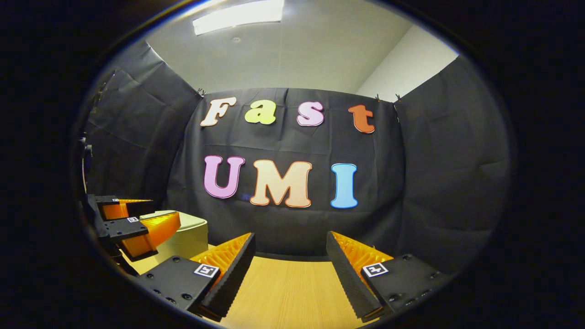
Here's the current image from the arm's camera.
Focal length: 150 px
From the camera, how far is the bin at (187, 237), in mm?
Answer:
Approx. 353 millimeters.
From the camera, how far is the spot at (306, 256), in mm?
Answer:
Approx. 838 millimeters.
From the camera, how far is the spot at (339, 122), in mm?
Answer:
Approx. 973 millimeters.
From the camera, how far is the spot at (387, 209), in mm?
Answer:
Approx. 856 millimeters.
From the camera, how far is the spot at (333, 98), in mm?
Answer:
Approx. 1027 millimeters.
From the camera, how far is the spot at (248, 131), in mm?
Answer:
Approx. 969 millimeters.
